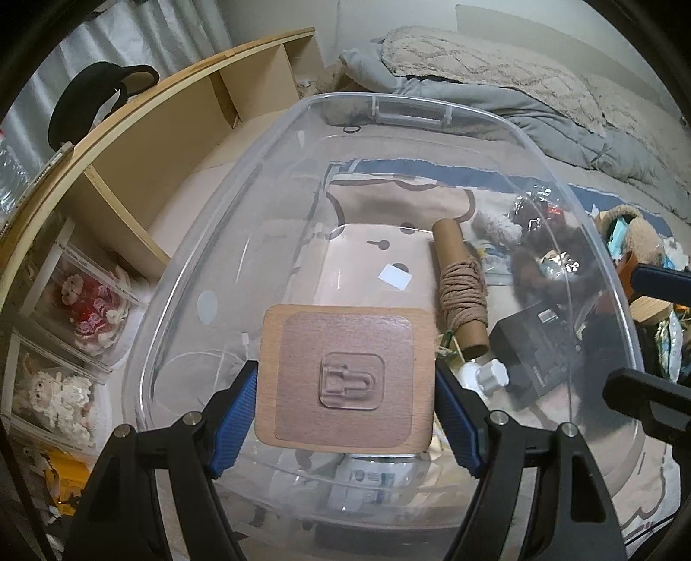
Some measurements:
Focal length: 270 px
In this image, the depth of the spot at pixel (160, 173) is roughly 50.2 centimetres.
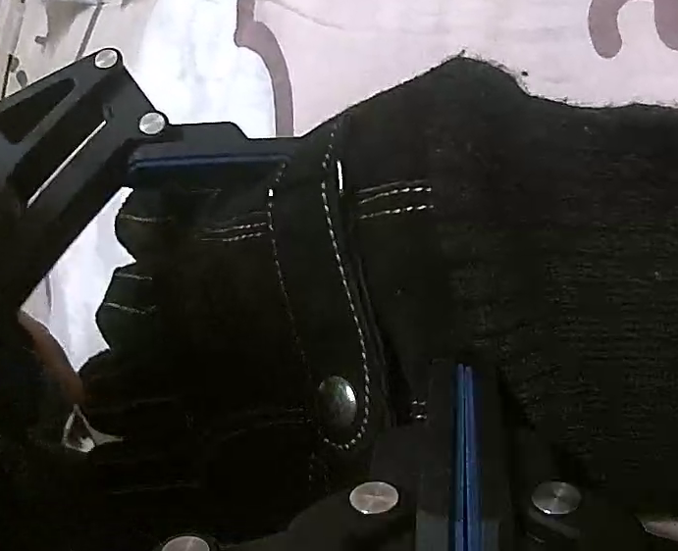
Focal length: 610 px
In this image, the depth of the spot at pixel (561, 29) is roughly 10.2 centimetres.
